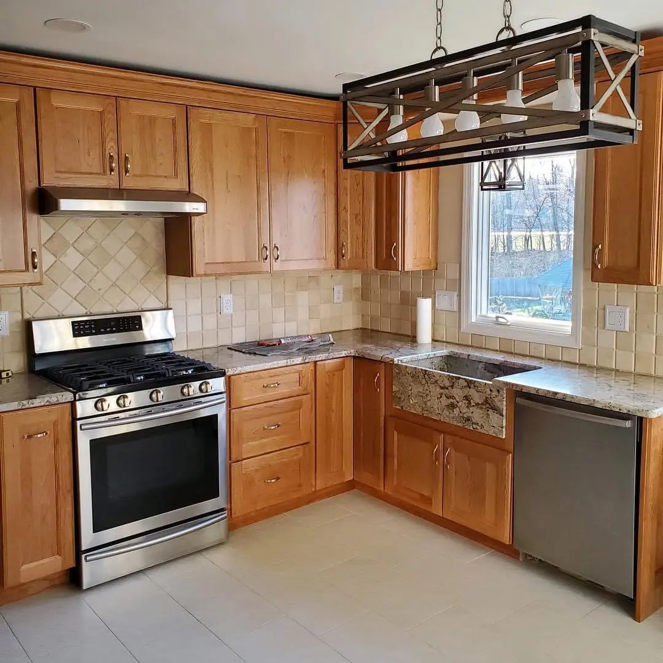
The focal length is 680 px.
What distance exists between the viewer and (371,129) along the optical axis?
1973 millimetres

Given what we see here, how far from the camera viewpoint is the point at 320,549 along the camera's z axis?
11.1ft

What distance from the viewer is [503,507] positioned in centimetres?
320

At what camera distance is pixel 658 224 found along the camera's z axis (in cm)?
285

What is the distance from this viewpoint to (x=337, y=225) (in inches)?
164

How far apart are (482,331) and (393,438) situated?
82 centimetres

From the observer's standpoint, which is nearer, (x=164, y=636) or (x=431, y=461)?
(x=164, y=636)

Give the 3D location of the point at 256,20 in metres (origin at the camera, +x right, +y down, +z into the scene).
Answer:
(-0.29, -1.19, 2.59)

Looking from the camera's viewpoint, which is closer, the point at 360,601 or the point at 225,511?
the point at 360,601

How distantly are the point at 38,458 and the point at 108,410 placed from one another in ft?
1.11

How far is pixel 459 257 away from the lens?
4074mm

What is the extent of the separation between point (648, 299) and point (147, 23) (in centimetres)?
249

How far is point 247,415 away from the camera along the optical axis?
3537 millimetres

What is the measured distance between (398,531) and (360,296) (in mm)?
1757

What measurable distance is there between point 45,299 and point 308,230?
1508 mm

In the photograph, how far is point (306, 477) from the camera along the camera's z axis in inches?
151

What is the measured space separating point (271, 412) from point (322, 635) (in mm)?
1270

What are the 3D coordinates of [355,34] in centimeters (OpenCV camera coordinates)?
(10, -121, 277)

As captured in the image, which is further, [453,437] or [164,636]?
[453,437]

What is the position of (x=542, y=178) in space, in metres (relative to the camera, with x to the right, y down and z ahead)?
(1.13, -0.82, 3.64)

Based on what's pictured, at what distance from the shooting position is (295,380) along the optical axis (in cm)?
372
